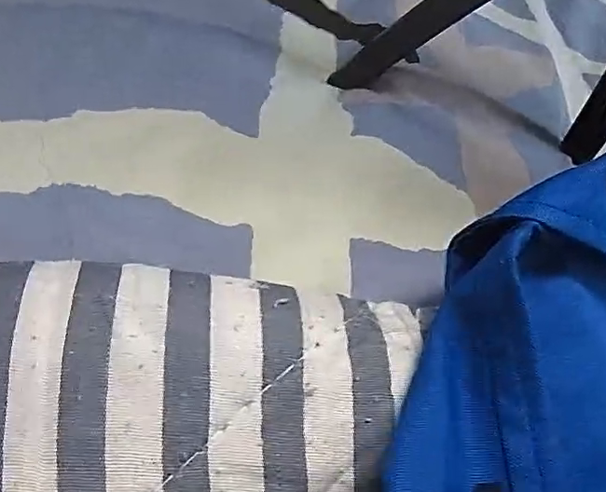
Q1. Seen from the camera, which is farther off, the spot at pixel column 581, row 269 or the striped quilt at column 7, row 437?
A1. the spot at pixel column 581, row 269

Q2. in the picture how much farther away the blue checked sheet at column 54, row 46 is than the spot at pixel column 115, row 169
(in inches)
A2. ~1.1 inches

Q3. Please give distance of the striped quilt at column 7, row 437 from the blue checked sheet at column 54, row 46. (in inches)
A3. ~5.4 inches

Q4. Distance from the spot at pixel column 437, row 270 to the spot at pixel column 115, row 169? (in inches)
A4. ~3.8 inches

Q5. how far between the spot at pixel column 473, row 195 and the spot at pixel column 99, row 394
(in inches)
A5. ~5.3 inches

